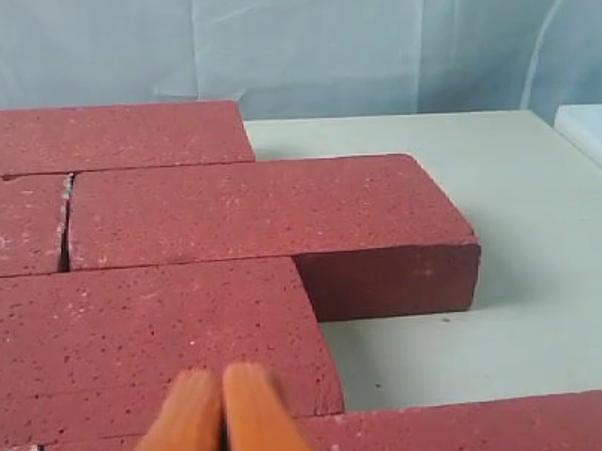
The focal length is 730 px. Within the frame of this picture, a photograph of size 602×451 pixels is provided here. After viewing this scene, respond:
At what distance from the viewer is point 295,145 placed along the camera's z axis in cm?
65.1

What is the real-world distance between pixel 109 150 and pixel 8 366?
22.2 cm

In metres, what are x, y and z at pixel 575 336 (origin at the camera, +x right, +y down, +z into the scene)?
(0.158, 0.065, 0.447)

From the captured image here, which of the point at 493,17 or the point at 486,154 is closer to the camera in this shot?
the point at 486,154

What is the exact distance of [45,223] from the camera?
1.385 feet

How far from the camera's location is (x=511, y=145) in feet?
2.196

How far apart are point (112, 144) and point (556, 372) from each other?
0.321 m

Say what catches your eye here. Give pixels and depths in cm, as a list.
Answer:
- bricks (39, 350): 32.8 cm

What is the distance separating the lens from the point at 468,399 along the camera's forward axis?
39.7cm

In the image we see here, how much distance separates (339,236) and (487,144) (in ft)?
0.961

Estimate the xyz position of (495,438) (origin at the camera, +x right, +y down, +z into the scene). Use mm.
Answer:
(74, 82, 294)

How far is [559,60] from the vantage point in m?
0.767

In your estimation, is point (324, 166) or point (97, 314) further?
point (324, 166)

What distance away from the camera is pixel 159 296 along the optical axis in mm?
368

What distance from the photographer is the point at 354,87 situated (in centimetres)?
74.4

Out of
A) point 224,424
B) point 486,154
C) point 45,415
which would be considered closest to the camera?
point 224,424

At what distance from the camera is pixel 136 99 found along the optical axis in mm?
711

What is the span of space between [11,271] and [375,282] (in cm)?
20.4
